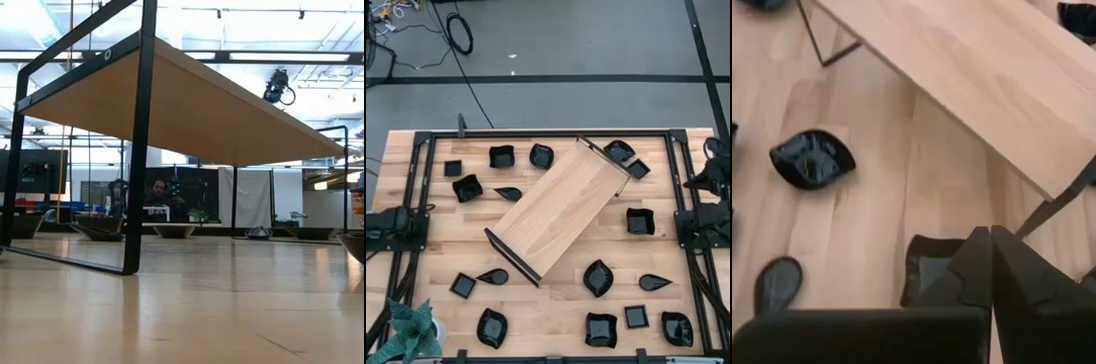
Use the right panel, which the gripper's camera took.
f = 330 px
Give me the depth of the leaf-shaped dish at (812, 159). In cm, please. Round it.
43 cm
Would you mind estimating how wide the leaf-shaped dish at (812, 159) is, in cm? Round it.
8 cm
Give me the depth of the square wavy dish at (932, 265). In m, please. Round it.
0.40 m
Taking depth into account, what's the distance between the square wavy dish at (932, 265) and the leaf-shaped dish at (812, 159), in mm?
208 mm
